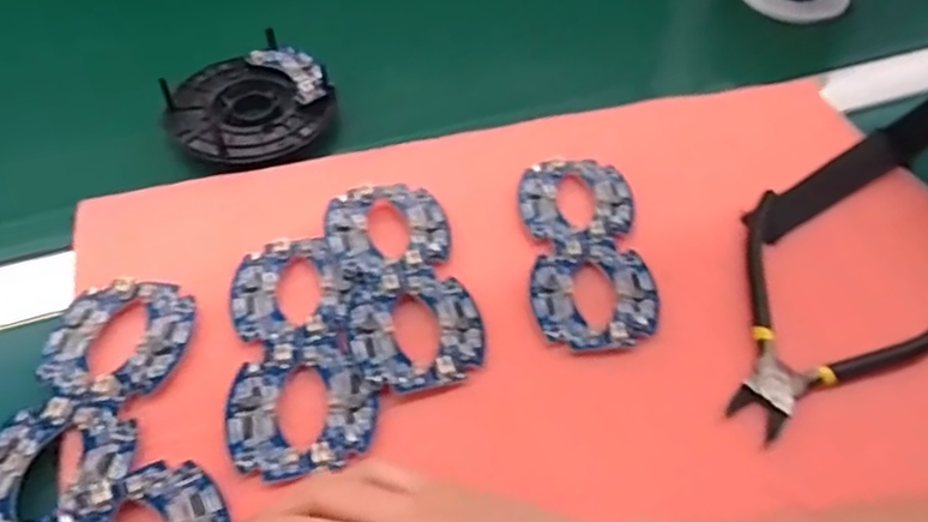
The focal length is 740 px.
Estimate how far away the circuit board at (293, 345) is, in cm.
35.7
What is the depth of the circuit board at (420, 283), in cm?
38.6
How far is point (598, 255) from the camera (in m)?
0.409
